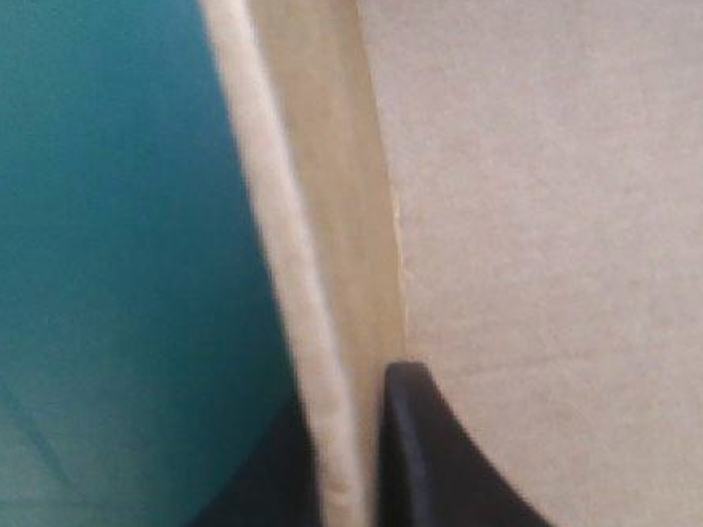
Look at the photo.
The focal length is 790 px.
The teal-green cover at column 18, row 186 has a depth from the camera of 179 mm.
As the crow flies, the teal-green cover at column 18, row 186 to the box at column 623, row 186 is 133 mm.
In this image, the depth of the surface at column 142, row 289 is roughly 179 mm.
Straight-line distance, the surface at column 122, row 486 to the surface at column 45, row 368: 32 mm.
In this image, the depth of the box at column 623, row 186 is roughly 164 mm.
The segment joining the surface at column 101, row 158 and the surface at column 641, row 79 has a length of 118 mm.
The surface at column 101, row 158 has a depth from the camera of 177 mm.
